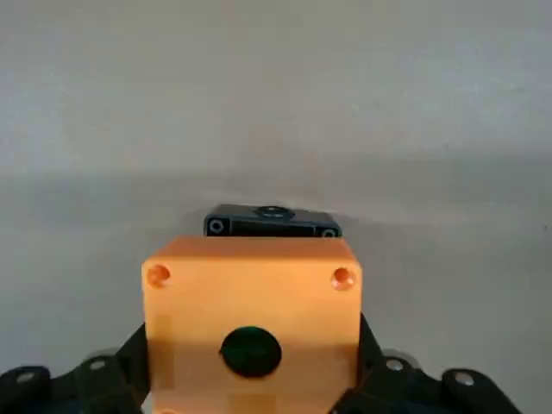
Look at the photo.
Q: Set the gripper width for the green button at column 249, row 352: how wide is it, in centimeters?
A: 2.0 cm
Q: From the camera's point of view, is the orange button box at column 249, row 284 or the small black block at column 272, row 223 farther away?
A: the small black block
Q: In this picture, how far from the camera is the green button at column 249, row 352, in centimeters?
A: 11.7 cm
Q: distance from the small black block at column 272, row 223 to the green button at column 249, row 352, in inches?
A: 2.6 in
